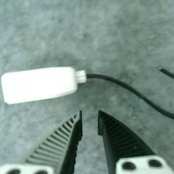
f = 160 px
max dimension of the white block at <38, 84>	5.9cm
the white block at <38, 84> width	2.1cm
